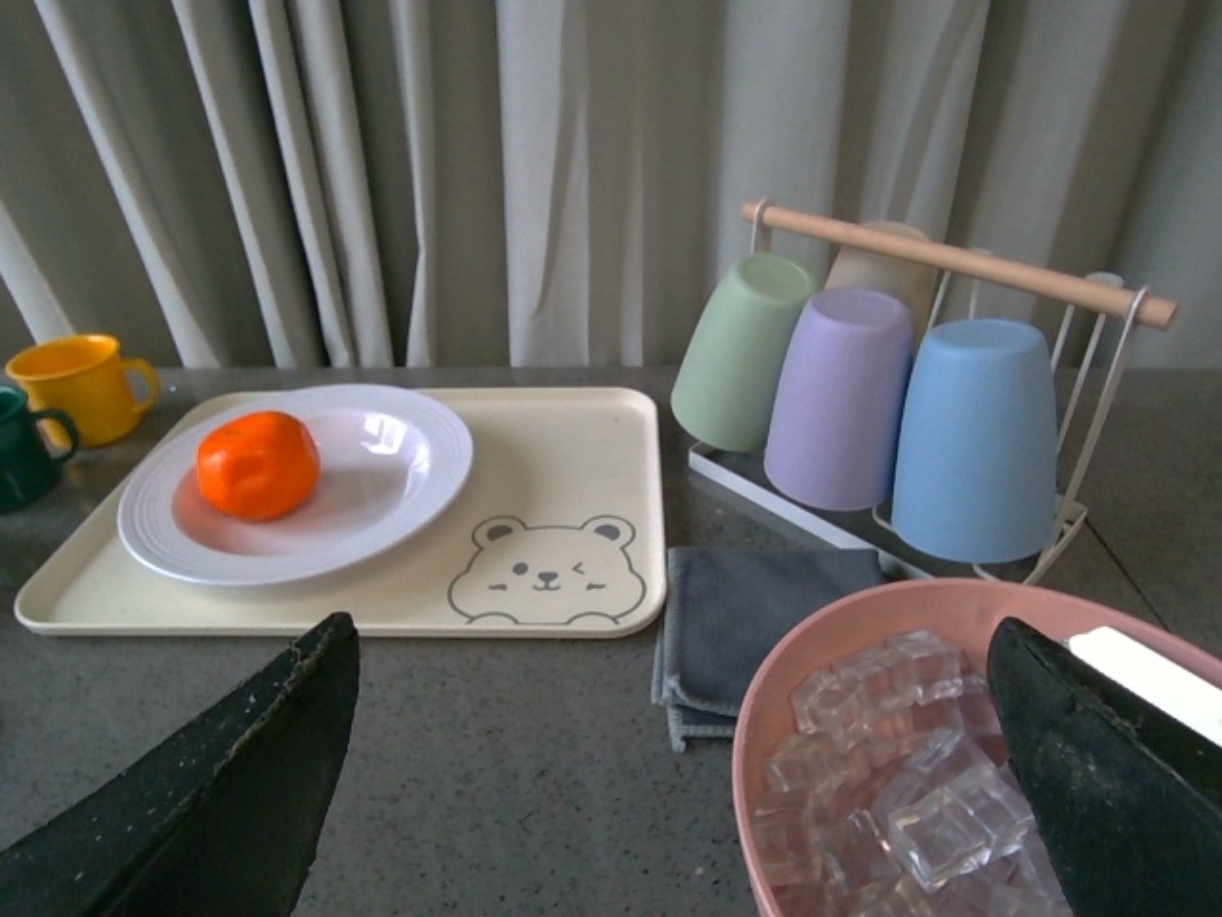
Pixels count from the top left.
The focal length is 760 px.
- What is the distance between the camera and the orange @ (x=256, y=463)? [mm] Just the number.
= 469
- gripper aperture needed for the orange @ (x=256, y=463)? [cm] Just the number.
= 7.3
